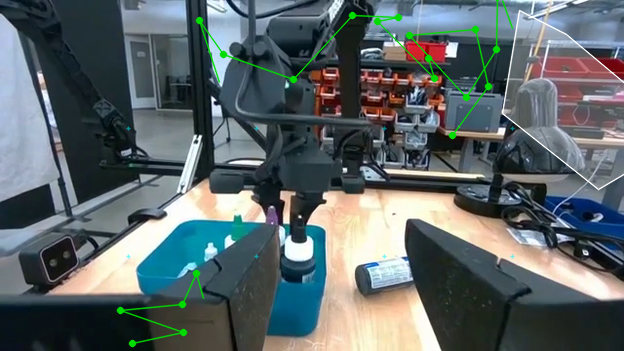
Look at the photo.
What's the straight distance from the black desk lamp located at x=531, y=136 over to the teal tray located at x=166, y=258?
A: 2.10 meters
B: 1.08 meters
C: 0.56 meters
C: 0.56 meters
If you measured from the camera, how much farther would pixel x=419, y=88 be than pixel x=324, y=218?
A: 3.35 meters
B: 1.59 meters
B: 1.59 meters
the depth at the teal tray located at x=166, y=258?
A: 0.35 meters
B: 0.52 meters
A: 0.35 meters
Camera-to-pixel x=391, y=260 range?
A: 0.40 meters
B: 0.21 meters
A: 0.40 meters
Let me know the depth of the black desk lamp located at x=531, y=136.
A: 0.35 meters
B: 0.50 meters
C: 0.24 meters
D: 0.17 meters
B: 0.50 meters
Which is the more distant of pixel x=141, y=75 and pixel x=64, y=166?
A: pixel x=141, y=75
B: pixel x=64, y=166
A: pixel x=141, y=75
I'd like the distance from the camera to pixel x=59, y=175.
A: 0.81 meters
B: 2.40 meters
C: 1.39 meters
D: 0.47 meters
B: 2.40 meters
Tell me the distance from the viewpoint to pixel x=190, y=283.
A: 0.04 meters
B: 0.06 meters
B: 0.06 meters
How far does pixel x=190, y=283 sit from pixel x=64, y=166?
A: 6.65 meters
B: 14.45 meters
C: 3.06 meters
C: 3.06 meters
